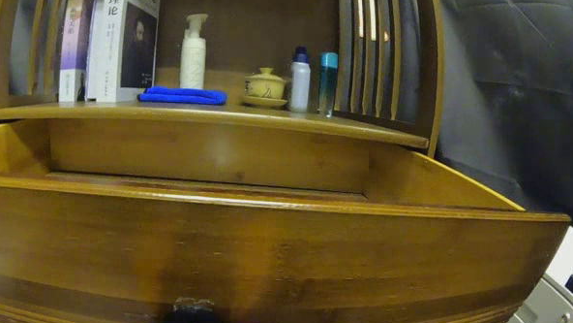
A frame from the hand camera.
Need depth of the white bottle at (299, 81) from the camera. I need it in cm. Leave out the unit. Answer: 56.4
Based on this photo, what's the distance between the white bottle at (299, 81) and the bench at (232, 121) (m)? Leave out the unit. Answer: 0.278
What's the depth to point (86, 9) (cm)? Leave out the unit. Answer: 40.7
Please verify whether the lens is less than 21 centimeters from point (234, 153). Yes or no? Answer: no
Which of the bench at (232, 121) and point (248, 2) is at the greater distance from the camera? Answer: point (248, 2)
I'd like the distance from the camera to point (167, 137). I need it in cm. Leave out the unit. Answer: 40.3
